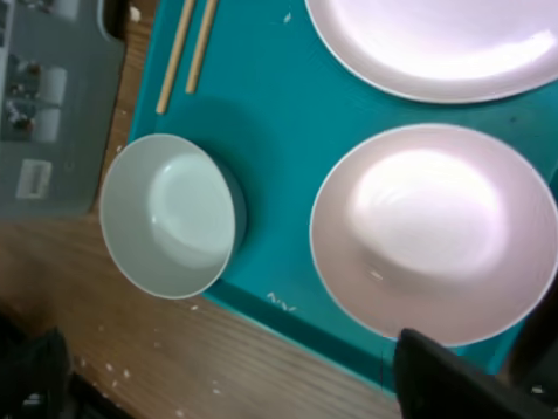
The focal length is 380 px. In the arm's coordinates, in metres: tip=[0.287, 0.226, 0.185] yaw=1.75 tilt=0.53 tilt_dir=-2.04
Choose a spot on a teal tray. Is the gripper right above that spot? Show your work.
Teal tray: pixel (291, 309)
Going straight down, the gripper lands at: (338, 239)
Offset right in the picture ~ -0.038 m
Offset up in the picture ~ -0.063 m
Picture right, in the arm's axes = (cos(yaw), sin(yaw)) = (cos(1.75), sin(1.75)) = (-0.178, 0.984)
Picture up, in the arm's axes = (-sin(yaw), cos(yaw)) = (-0.984, -0.178)
Move = offset right * picture right + offset up * picture up = -0.038 * (-0.178, 0.984) + (-0.063) * (-0.984, -0.178) = (0.069, -0.026) m
New position = tip + move = (0.287, 0.226) + (0.069, -0.026) = (0.356, 0.200) m
Length of the move = sqrt(0.069**2 + (-0.026)**2) = 0.074 m
Lined up (within 0.02 m)? 0.074 >= 0.02, so no
